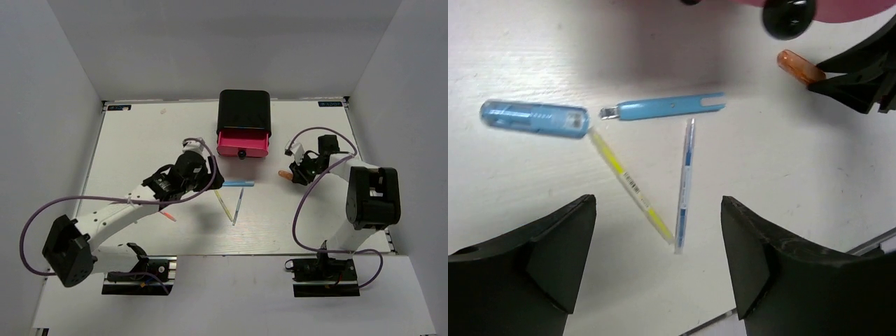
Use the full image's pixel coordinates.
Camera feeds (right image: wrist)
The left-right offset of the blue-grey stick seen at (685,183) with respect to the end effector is 2.6 centimeters to the right.
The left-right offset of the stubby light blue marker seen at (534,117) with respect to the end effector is 10.8 centimeters to the left.
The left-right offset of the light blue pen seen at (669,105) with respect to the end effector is 0.6 centimeters to the right.
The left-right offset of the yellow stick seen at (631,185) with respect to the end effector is 3.1 centimeters to the left.
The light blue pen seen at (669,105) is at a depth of 28.8 centimeters.
